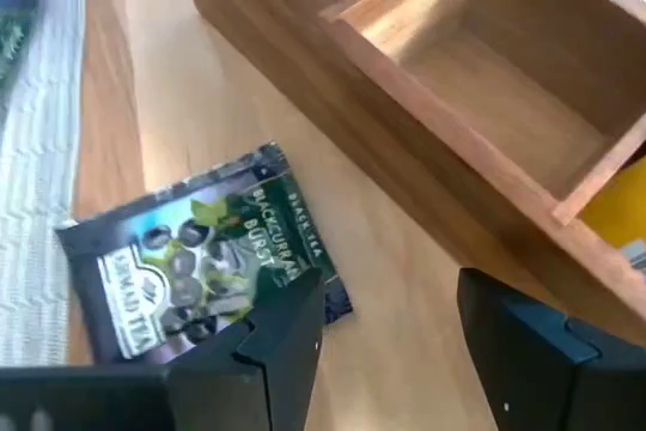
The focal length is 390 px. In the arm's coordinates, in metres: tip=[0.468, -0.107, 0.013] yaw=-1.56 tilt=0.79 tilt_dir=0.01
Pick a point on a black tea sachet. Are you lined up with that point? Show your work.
Black tea sachet: at (200, 269)
Where the gripper would land if it went straight down: (394, 296)
Gap right in the picture ≈ -0.062 m
Gap up in the picture ≈ 0.008 m
Picture right, in the arm's axes = (cos(yaw), sin(yaw)) = (cos(-1.56), sin(-1.56)) = (0.011, -1.000)
Picture up, in the arm's axes = (-sin(yaw), cos(yaw)) = (1.000, 0.011)
Move = gap right * picture right + gap up * picture up = -0.062 * (0.011, -1.000) + 0.008 * (1.000, 0.011) = (0.007, 0.062) m
Target = tip + move = (0.468, -0.107) + (0.007, 0.062) = (0.475, -0.045) m
Distance to move = sqrt(0.007^2 + 0.062^2) = 0.062 m
Lined up (within 0.02 m)? 0.062 >= 0.02, so no
